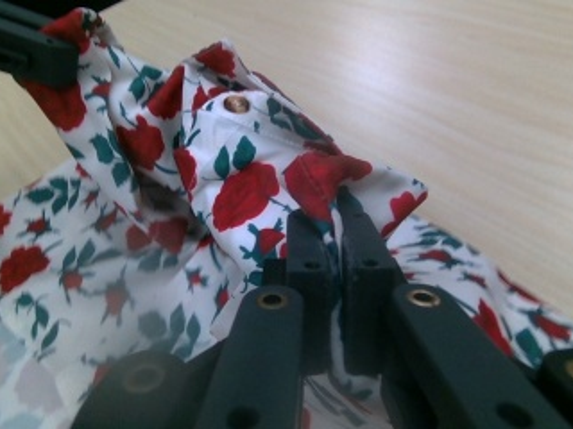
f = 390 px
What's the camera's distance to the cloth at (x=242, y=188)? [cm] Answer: 16.0 cm.
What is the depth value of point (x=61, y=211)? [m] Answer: 0.270 m.
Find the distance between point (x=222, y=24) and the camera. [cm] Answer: 42.0 cm.
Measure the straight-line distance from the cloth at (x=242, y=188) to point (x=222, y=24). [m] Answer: 0.330 m.
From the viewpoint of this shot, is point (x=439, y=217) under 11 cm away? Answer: No.
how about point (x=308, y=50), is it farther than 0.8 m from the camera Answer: No.
